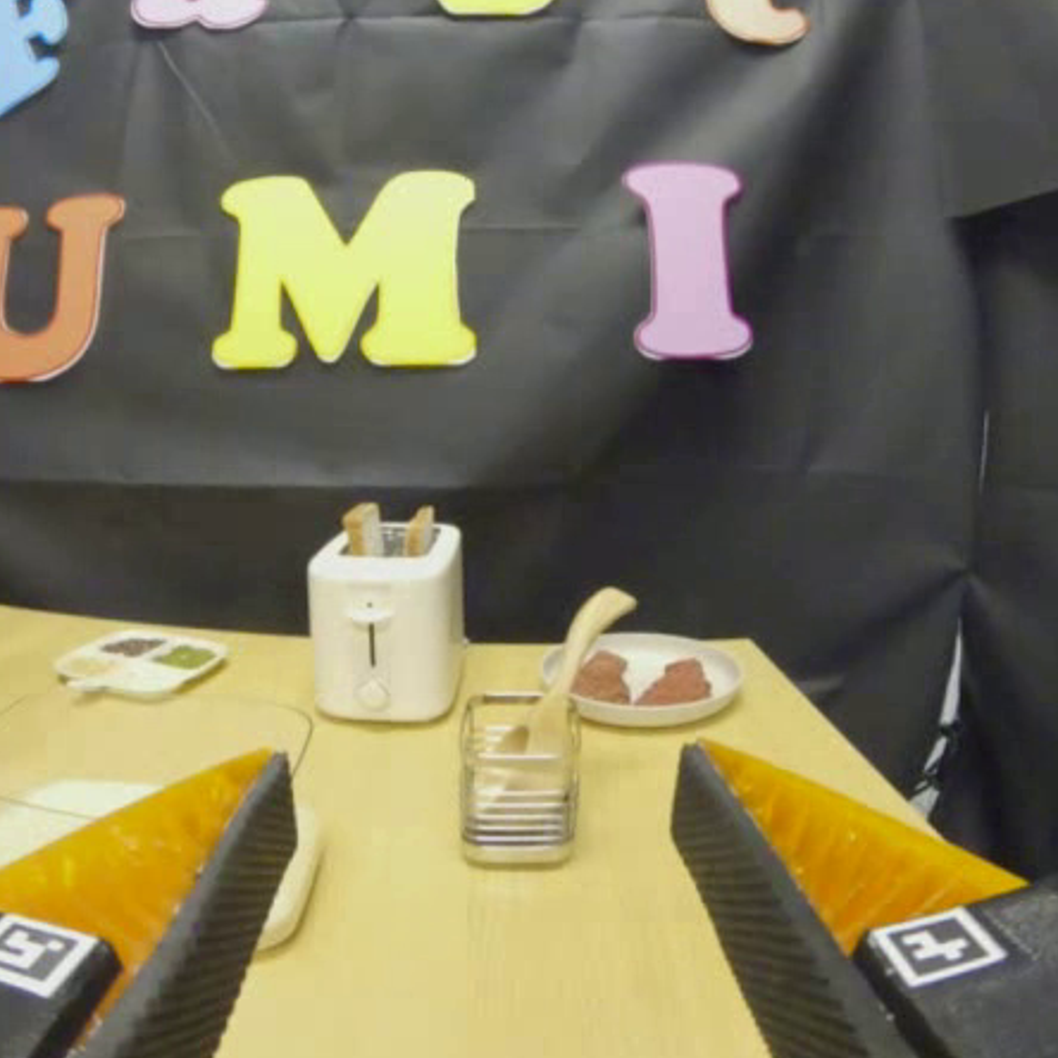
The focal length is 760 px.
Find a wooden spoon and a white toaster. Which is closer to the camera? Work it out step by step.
Wooden spoon: at (611, 604), depth: about 51.2 cm
White toaster: at (387, 604), depth: about 61.6 cm
Comparison: 51.2 < 61.6
Answer: wooden spoon
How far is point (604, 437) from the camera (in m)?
0.960
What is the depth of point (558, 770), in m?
0.411
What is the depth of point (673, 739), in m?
0.582
